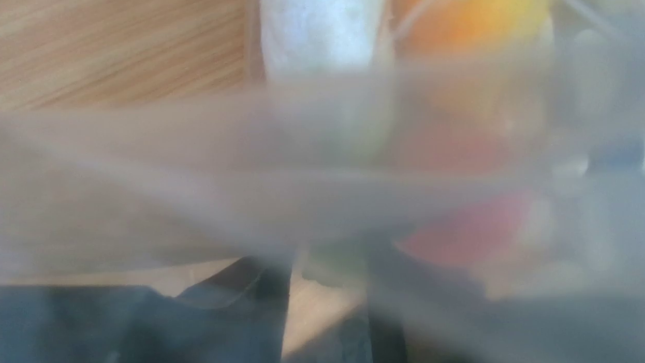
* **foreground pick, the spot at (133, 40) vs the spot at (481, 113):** The spot at (133, 40).
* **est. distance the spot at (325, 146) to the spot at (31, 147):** 0.121m.
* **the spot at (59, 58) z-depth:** 0.118m.
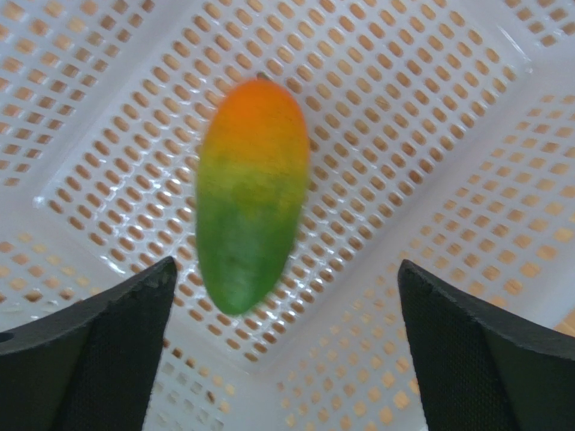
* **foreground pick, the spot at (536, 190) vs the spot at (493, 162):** The spot at (536, 190).
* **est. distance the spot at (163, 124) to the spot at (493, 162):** 0.198m.
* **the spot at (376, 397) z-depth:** 0.191m.
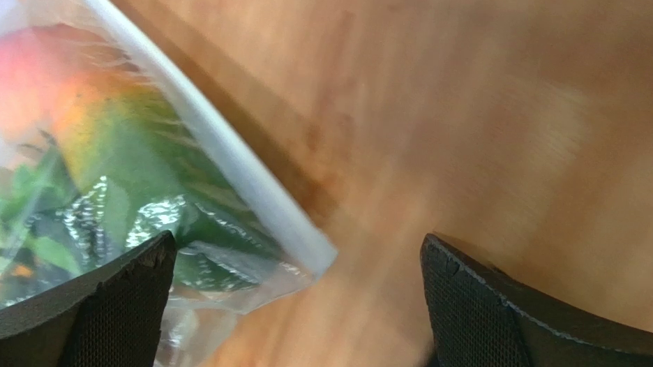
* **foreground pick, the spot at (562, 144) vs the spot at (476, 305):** The spot at (476, 305).
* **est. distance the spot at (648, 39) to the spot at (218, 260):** 0.140m.
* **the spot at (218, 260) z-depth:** 0.157m.
